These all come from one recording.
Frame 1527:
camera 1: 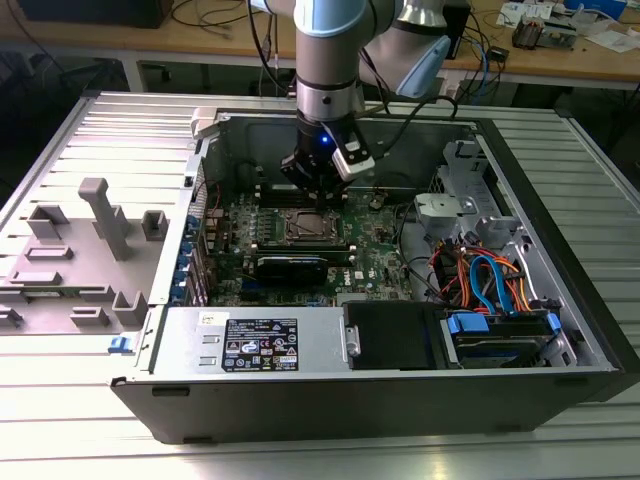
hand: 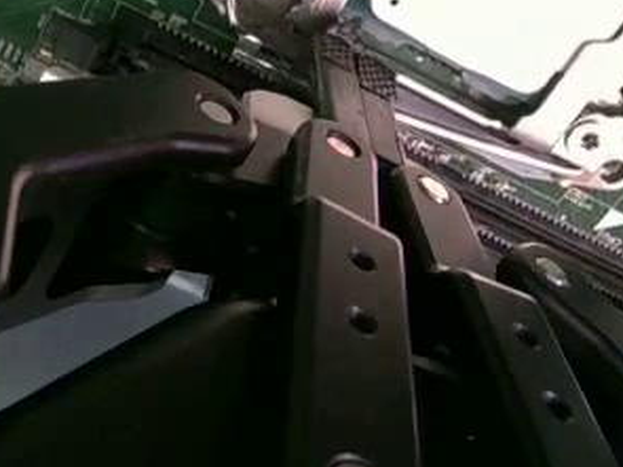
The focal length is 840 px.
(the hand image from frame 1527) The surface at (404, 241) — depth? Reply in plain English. The surface at (404, 241) lies at roughly 11.7 centimeters from the camera.
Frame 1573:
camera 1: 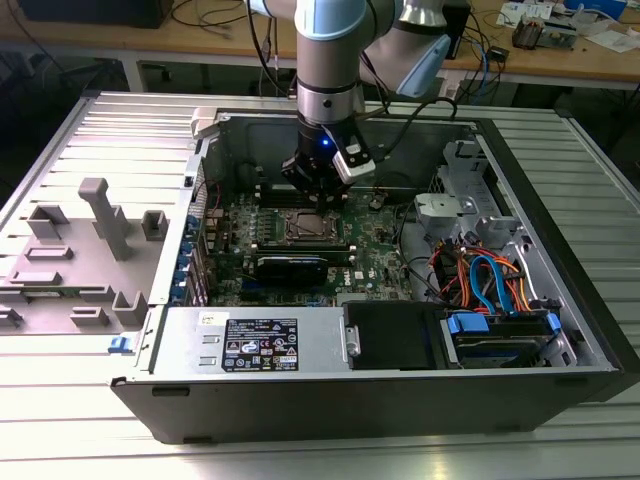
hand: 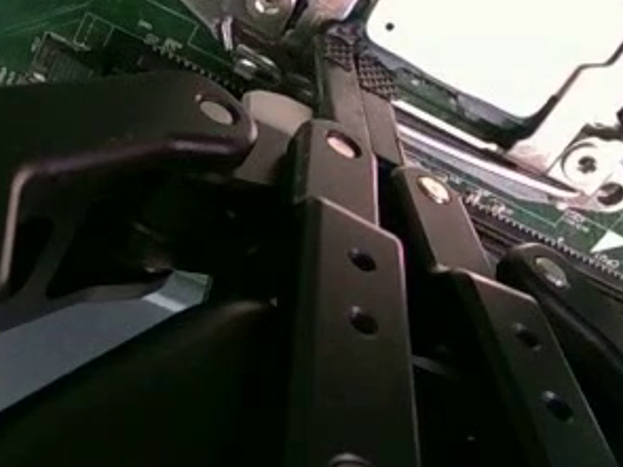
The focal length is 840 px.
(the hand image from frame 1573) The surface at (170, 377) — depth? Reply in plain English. The distance between the lens and the surface at (170, 377) is 8.0 centimeters.
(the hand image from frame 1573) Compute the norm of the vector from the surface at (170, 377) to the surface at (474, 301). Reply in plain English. Measured in 3D, the distance from the surface at (170, 377) to the surface at (474, 301) is 3.9 centimeters.
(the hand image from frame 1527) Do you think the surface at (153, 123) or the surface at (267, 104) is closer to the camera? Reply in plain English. Between the surface at (267, 104) and the surface at (153, 123), the nearer to the camera turns out to be the surface at (153, 123).
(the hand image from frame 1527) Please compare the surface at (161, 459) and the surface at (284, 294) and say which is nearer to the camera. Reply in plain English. Of the surface at (284, 294) and the surface at (161, 459), the one nearer the lens is the surface at (161, 459).
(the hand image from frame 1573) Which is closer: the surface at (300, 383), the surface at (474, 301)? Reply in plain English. The nearer to the camera, of the surface at (300, 383) and the surface at (474, 301), is the surface at (300, 383).
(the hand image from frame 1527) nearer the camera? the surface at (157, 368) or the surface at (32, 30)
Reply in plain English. Comparing the surface at (157, 368) and the surface at (32, 30), the smaller distance from the camera belongs to the surface at (157, 368).
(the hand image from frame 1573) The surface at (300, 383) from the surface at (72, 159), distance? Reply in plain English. Taking depth into account, the surface at (300, 383) and the surface at (72, 159) are 3.6 centimeters apart.
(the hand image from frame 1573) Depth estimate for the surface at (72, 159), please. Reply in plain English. The surface at (72, 159) appears at a camera distance of 9.0 centimeters.
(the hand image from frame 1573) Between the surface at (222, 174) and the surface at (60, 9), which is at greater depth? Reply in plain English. Of the surface at (222, 174) and the surface at (60, 9), the one farther from the camera is the surface at (60, 9).
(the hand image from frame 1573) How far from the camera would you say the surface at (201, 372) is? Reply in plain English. Along the camera's viewing axis, the surface at (201, 372) is 8.2 centimeters out.
